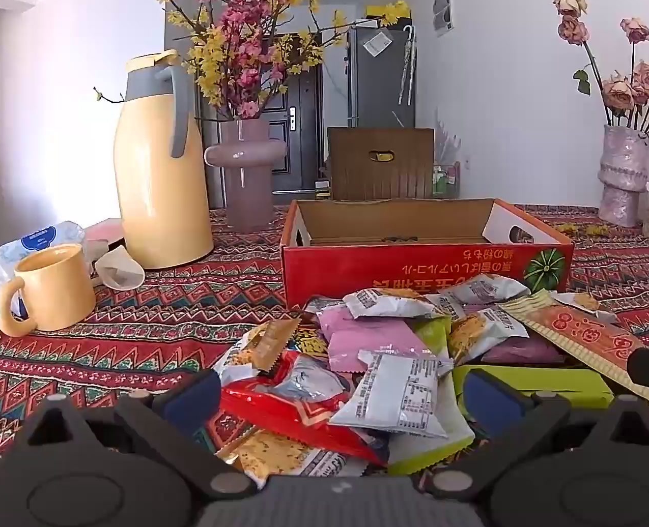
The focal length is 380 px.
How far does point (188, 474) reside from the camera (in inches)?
2.32

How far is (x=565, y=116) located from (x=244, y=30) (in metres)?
1.136

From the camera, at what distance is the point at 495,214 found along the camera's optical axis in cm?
56.0

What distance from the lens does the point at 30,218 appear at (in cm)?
269.5

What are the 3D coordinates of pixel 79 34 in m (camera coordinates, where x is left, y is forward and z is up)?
(2.004, 2.178, 1.868)

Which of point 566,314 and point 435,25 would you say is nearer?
point 566,314

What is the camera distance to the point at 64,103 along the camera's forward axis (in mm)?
2378

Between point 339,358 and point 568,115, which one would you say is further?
point 568,115

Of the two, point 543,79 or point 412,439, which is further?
point 543,79

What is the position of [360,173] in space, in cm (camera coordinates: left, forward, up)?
(-12.8, 136.2, 32.9)

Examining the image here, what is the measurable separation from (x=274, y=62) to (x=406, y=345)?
49.9 cm

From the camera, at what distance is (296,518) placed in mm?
48

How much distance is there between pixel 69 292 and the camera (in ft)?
1.182

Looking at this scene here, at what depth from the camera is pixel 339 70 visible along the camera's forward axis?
4223mm

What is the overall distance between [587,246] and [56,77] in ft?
11.675

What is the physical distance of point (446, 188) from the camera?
7.009 feet

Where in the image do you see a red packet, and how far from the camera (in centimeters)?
[291,413], 19.4 centimeters

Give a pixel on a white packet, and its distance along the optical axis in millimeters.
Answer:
(398, 392), 192 millimeters

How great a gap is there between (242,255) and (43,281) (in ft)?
0.952
